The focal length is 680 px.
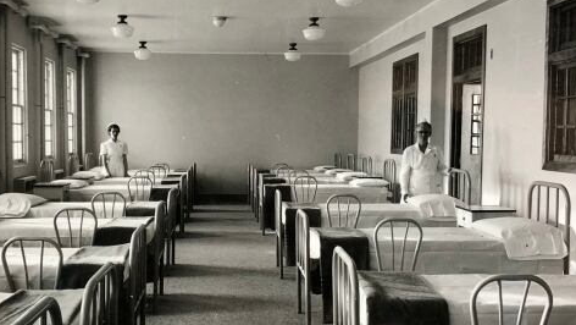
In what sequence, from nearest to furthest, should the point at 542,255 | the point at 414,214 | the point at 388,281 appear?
the point at 388,281 → the point at 542,255 → the point at 414,214

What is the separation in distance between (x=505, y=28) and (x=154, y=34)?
6166 millimetres

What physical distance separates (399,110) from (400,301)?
854 cm

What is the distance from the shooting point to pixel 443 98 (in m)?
9.18

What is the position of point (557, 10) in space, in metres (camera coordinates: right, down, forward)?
(2.41, -1.36, 6.43)

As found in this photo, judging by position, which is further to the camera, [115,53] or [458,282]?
[115,53]

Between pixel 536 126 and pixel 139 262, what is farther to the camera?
pixel 536 126

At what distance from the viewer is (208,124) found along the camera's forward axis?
46.0ft

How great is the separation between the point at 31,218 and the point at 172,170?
734 cm

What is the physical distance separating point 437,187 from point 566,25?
2.15 meters

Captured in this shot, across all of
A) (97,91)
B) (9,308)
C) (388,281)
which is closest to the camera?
(9,308)

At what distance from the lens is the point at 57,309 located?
2087 millimetres

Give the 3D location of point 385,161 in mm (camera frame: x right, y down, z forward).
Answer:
(1627, -6, 11753)

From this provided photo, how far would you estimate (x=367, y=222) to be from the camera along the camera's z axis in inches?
256

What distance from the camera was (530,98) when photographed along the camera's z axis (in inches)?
271

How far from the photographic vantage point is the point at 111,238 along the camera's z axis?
499 centimetres

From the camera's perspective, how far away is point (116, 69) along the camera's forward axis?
13.7 meters

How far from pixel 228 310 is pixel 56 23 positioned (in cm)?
684

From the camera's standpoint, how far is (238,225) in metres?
10.5

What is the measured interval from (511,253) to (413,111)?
5707 mm

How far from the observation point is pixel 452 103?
29.4 ft

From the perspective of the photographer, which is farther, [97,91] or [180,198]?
[97,91]

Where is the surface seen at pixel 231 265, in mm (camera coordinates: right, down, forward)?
(-604, 1095, 7196)
